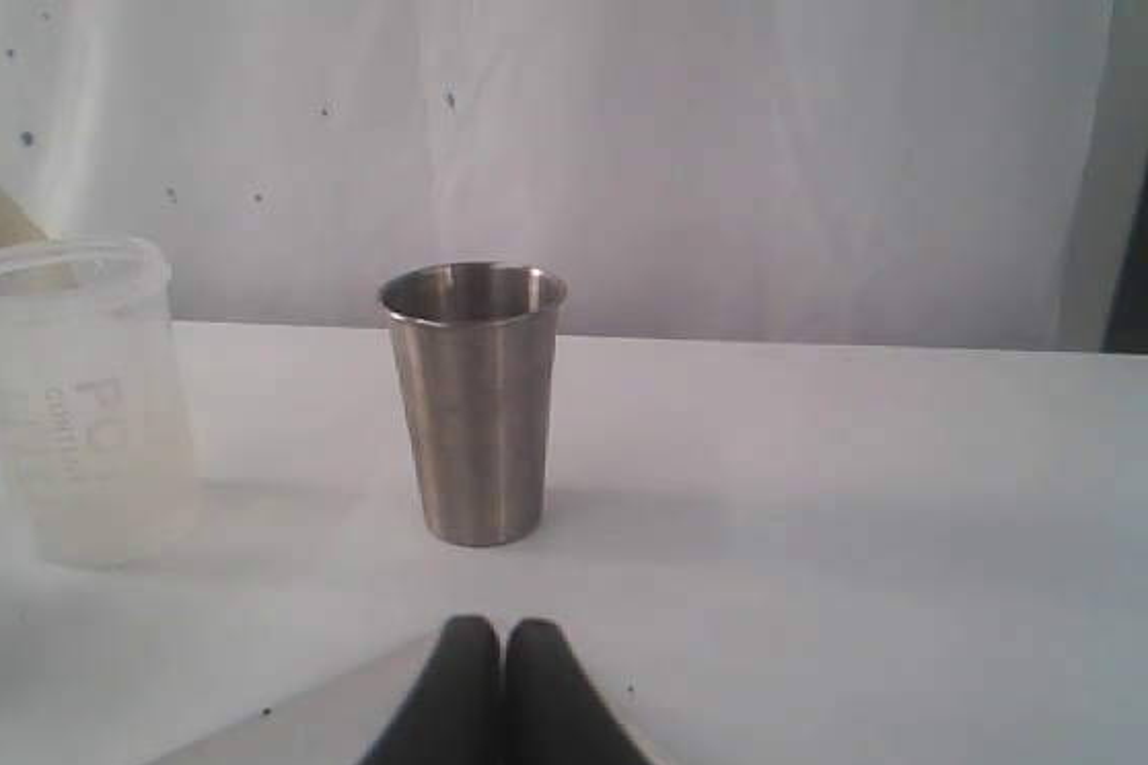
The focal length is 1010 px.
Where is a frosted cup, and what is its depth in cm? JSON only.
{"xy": [62, 319], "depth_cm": 44.0}
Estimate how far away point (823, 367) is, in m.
0.690
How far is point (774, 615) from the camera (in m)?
0.443
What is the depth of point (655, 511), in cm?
52.9
